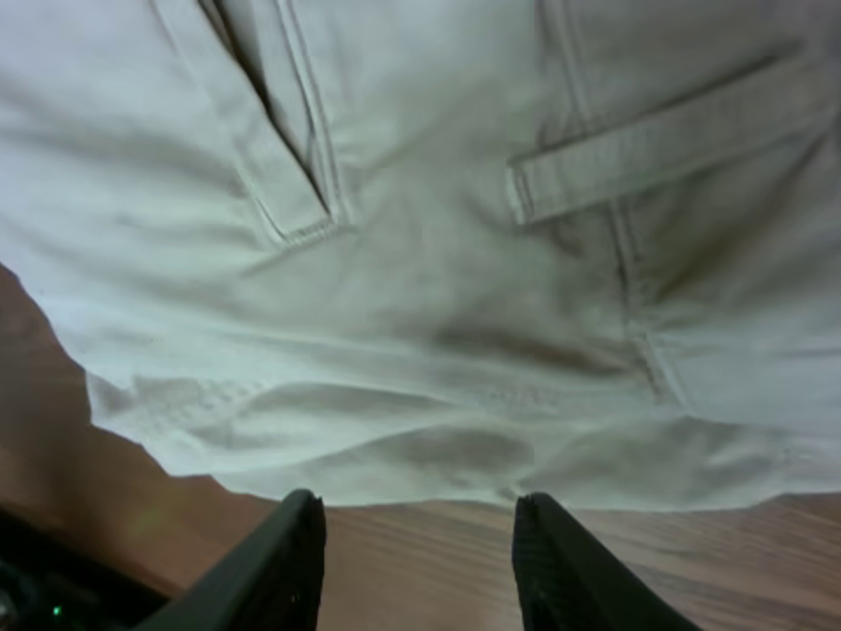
fingertips to the cloth at column 470, row 253: 3.8 inches
